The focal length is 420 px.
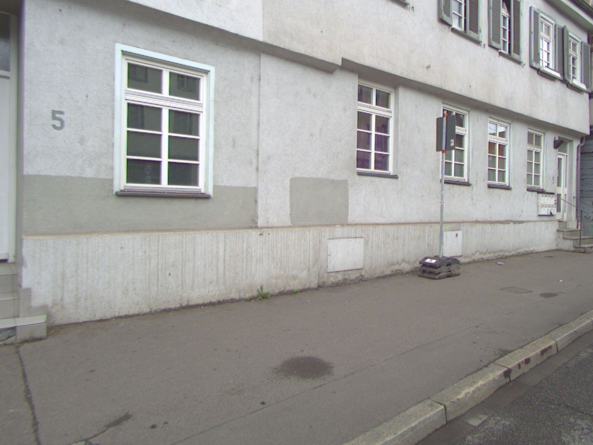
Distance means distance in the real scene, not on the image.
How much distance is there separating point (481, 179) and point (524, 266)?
215 centimetres

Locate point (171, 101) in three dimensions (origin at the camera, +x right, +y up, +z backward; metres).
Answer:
(-1.59, 1.49, -5.43)

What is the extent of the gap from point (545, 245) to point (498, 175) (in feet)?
9.67

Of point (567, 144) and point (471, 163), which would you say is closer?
point (471, 163)

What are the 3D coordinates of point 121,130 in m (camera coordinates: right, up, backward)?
(-2.07, 1.06, -5.09)

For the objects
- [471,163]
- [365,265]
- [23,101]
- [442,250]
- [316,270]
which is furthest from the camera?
[471,163]

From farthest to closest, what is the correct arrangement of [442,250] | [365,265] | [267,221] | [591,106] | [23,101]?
[591,106]
[442,250]
[365,265]
[267,221]
[23,101]

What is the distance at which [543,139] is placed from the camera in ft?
38.3

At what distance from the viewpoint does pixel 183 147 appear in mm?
5481

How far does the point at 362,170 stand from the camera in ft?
24.5

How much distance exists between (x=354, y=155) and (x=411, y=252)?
7.39 ft

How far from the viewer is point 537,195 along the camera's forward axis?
1132cm

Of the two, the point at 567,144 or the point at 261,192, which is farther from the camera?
the point at 567,144

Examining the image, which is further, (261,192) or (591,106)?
(591,106)

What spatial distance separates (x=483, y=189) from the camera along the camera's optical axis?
9701 mm

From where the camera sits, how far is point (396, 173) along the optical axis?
7.89 meters

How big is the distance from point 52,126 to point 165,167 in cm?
128

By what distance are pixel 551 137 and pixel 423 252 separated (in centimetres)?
682

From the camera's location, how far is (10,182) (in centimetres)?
513

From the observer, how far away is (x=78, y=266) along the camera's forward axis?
184 inches

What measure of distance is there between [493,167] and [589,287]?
4.15 metres

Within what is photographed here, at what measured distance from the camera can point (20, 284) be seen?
4.46 meters

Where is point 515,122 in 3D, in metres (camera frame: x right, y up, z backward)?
(5.75, 2.53, -10.54)
